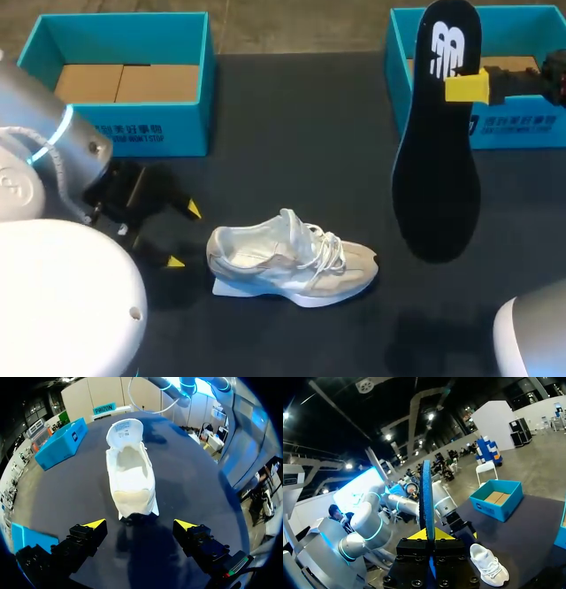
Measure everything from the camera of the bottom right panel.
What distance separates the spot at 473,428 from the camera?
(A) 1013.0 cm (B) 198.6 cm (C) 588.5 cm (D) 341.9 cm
C
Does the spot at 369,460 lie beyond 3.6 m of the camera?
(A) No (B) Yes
B
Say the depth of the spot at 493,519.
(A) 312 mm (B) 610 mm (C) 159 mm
B
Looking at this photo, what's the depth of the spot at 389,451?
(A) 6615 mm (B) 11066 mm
A
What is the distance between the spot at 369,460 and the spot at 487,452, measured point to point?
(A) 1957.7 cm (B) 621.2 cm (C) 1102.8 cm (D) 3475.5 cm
B
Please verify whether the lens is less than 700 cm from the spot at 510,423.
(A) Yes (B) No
A
